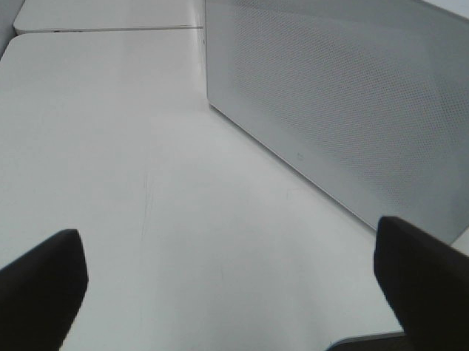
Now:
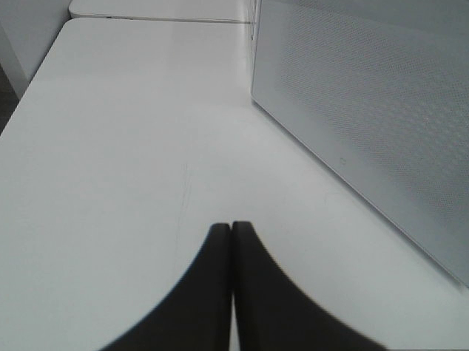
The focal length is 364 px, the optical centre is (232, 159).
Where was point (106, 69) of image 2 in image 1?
[56, 83]
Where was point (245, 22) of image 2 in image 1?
[198, 27]
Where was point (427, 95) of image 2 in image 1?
[372, 86]
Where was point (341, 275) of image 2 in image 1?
[309, 270]
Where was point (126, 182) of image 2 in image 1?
[84, 198]
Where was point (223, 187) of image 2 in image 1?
[186, 194]
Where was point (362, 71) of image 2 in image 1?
[310, 67]
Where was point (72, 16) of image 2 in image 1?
[18, 33]
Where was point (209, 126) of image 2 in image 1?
[168, 134]
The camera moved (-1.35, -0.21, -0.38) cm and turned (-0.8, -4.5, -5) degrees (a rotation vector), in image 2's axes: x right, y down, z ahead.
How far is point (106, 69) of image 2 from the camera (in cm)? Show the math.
In image 1: (56, 83)
Lens distortion: small
With the camera's turn undone = (56, 83) rotated by (0.8, 4.5, 5) degrees = (97, 67)
Shift in x = 97 - 106 = -9 px, too small to triangulate
Depth ~ 60.0 cm
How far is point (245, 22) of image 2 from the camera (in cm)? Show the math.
In image 1: (198, 27)
Lens distortion: small
With the camera's turn undone = (198, 27) rotated by (0.8, 4.5, 5) degrees = (238, 20)
Shift in x = 238 - 245 = -7 px, too small to triangulate
Depth ~ 70.5 cm
